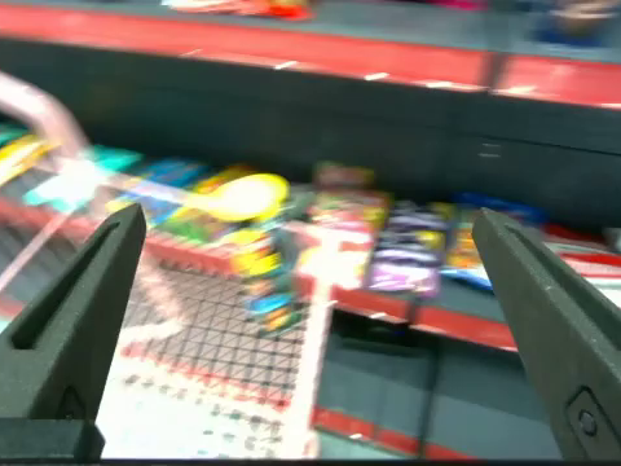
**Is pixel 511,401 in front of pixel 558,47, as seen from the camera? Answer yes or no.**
No.

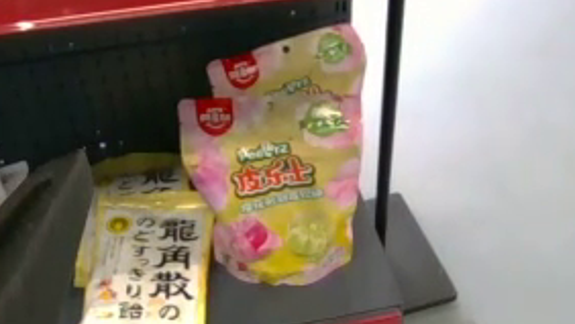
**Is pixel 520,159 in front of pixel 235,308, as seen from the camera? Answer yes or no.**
No.

